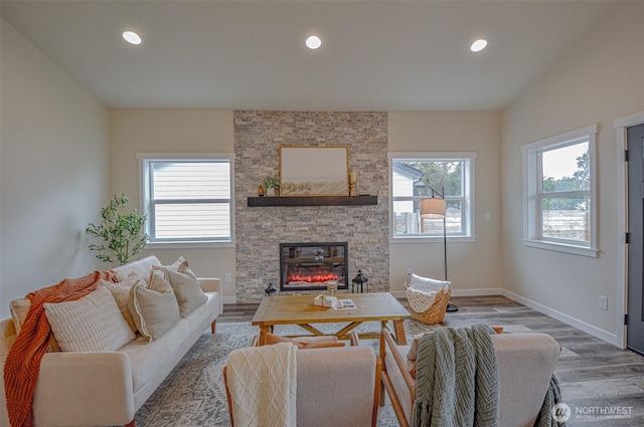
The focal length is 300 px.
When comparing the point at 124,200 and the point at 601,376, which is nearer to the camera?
the point at 601,376

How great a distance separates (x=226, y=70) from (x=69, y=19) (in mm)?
1416

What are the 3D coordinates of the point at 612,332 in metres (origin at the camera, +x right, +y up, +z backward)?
(2.76, -1.13, -2.90)

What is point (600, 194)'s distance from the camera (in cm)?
303

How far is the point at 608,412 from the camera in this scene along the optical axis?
6.37 ft

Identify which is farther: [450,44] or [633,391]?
[450,44]

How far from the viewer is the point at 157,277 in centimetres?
239

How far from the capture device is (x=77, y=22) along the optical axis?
282 cm

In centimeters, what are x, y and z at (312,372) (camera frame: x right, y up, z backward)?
(-4, -67, -128)

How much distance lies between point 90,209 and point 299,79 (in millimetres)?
3062

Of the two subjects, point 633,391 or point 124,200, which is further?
point 124,200

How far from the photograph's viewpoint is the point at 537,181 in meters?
3.98

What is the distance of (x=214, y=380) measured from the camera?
2.35 m

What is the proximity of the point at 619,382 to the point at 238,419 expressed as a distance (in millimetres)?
2762

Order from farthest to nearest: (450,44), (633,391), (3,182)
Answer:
(450,44) > (3,182) > (633,391)

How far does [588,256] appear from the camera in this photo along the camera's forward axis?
124 inches

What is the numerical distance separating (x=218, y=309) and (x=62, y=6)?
10.3 feet

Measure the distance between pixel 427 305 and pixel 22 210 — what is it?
4.11 m

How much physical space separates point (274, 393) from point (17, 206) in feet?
10.1

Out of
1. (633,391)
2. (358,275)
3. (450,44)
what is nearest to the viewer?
(633,391)

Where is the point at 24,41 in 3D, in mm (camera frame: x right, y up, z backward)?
(-2796, 1618, -2865)

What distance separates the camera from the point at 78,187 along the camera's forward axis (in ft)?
11.8

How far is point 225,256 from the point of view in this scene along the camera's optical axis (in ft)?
14.1
